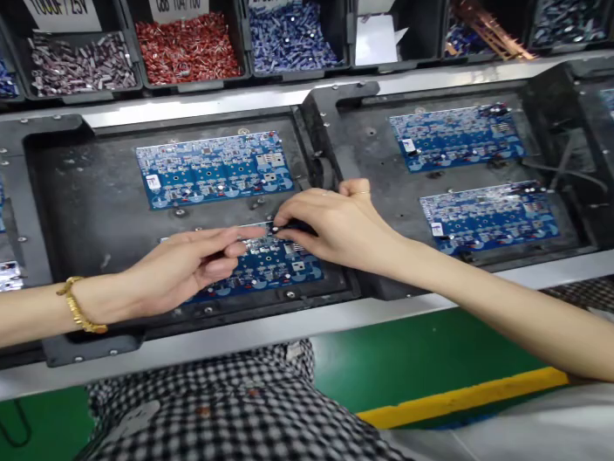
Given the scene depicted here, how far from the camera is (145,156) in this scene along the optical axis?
0.851 feet

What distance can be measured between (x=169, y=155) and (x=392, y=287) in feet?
0.94

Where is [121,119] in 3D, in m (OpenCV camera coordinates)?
(-0.193, -0.159, 0.248)

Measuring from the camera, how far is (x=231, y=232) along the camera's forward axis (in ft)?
0.75

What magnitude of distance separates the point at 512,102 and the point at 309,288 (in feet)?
1.36

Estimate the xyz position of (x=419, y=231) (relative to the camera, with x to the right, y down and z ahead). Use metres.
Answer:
(0.120, 0.002, 0.371)

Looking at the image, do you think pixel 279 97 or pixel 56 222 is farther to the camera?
pixel 279 97

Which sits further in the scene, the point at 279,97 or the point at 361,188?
the point at 279,97

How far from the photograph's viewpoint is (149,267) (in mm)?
172

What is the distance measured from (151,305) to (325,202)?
0.18 m

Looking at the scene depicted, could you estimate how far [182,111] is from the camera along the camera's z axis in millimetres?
277

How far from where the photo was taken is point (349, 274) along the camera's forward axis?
32.3 cm

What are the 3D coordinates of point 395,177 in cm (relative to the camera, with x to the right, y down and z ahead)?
(9.5, -8.3, 37.1)

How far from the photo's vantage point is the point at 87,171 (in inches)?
9.21

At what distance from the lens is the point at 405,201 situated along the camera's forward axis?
1.218 ft

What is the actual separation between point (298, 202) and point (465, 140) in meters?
0.27

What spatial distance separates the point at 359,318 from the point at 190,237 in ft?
0.73

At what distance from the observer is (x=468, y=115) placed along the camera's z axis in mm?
423

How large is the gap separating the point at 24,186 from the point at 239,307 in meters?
0.26

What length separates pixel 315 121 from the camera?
308mm
